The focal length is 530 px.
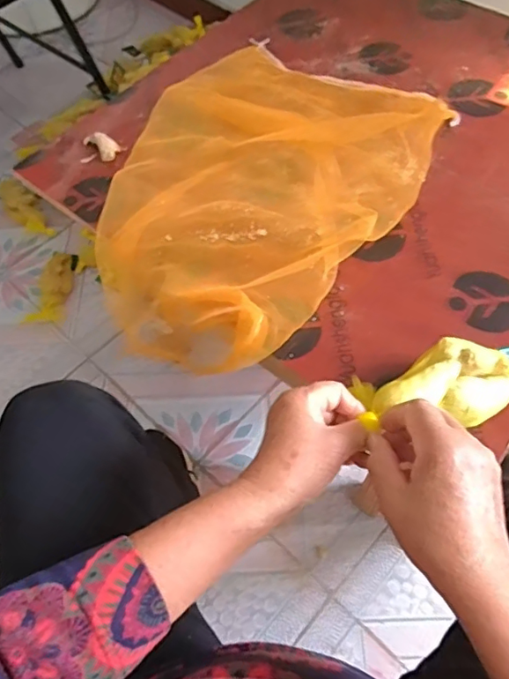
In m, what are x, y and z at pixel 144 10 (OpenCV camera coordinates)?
(-0.349, -1.046, 1.701)

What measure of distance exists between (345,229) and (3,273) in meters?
0.899

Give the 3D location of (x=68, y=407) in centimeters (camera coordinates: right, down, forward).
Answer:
(-17.5, 6.4, 50.2)

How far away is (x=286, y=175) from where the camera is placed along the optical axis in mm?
609

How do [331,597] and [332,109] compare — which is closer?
[332,109]

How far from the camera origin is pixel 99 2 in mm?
1737

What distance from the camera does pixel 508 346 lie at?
19.43 inches

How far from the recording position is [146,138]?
62.0 centimetres

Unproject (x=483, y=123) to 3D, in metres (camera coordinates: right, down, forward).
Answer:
(0.276, -0.261, 0.646)

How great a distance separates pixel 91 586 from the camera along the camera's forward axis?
32.2 centimetres

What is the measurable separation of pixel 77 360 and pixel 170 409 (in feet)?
0.688

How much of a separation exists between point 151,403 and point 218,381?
0.140m

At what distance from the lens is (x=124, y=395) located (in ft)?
3.370

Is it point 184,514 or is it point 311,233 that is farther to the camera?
point 311,233

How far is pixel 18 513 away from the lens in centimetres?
46.1

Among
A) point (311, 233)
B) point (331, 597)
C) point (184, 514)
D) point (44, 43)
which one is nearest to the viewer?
point (184, 514)

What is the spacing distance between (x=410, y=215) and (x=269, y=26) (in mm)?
400

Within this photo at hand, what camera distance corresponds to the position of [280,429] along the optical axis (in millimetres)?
381

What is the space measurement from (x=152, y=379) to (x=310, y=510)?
0.387 m

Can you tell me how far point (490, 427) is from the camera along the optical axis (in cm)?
45.4

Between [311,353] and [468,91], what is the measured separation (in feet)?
1.426

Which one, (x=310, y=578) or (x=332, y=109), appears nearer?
(x=332, y=109)

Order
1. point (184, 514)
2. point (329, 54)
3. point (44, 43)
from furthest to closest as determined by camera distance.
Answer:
point (44, 43) > point (329, 54) > point (184, 514)
